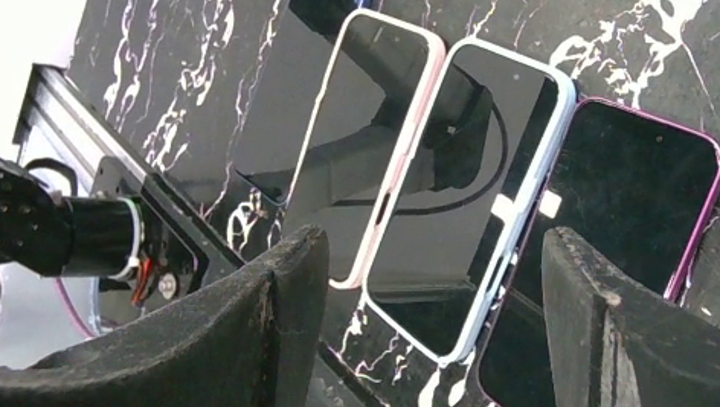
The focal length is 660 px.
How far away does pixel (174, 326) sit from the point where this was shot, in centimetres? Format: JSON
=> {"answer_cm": 9.3}
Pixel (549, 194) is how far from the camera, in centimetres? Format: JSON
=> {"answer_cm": 28.6}
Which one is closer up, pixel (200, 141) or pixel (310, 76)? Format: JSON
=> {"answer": "pixel (310, 76)"}
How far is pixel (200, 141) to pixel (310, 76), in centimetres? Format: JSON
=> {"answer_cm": 14.4}
